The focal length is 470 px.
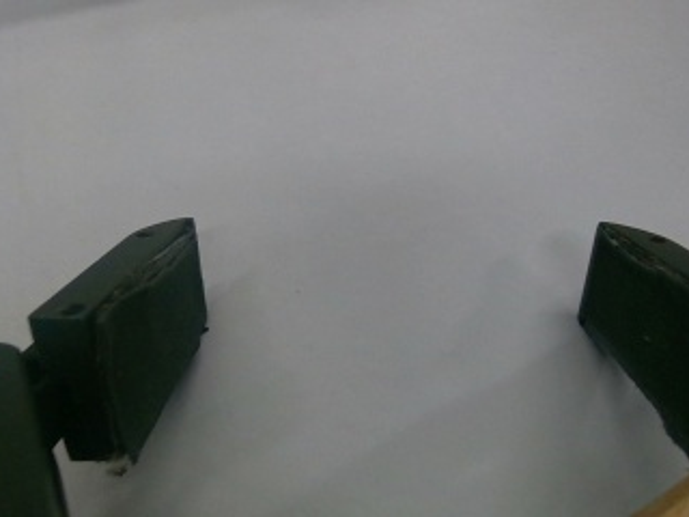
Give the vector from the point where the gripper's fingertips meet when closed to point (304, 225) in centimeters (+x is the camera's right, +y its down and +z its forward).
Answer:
(-2.4, -1.6, 0.7)

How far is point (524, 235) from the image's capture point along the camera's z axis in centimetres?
11.8

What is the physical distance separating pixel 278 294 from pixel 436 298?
0.04m

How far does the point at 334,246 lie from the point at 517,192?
0.05 metres

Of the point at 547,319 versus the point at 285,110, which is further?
the point at 285,110

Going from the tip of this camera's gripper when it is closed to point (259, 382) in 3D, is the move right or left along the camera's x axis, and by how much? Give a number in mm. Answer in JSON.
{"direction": "left", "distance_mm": 32}

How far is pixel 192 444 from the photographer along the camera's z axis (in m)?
0.09

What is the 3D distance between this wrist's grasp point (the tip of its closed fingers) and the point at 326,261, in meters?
0.02

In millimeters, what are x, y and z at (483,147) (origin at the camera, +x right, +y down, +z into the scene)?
(41, -32, 135)

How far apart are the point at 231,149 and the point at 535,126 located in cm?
9.1

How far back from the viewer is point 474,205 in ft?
0.41

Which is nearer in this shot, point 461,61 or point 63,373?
point 63,373

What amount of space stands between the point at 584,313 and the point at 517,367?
0.02 m

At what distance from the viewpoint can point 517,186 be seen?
0.13m

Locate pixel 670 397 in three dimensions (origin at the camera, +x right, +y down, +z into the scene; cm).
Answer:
(5.2, 2.2, 7.2)

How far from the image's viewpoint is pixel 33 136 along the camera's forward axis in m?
0.14

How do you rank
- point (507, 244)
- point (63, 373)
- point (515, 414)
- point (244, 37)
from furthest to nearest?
point (244, 37) → point (507, 244) → point (515, 414) → point (63, 373)

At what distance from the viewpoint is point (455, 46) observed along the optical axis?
16.2cm

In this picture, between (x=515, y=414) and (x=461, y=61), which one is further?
(x=461, y=61)

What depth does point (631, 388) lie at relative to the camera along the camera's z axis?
9.6cm

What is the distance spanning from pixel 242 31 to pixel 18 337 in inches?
4.79

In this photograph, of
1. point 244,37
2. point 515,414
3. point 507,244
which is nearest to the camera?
point 515,414

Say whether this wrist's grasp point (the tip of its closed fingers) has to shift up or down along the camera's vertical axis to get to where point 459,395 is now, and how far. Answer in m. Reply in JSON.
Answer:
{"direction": "down", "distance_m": 0.021}

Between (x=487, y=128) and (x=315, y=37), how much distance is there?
7.1 cm

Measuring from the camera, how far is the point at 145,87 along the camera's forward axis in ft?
0.49

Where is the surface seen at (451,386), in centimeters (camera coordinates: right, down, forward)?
(2.2, 2.7, 9.7)

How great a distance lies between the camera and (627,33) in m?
0.17
